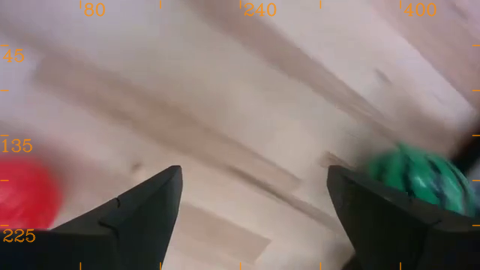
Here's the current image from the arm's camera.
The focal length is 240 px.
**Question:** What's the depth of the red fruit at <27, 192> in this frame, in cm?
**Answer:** 12.7 cm

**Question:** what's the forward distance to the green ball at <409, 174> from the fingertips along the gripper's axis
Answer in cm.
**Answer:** 3.4 cm

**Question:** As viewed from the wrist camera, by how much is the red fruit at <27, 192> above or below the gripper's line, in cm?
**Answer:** down: 1.8 cm

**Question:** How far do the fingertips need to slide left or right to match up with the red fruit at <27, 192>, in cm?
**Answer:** left: 12.2 cm

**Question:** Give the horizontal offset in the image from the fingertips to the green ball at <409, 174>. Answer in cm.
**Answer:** right: 9.4 cm

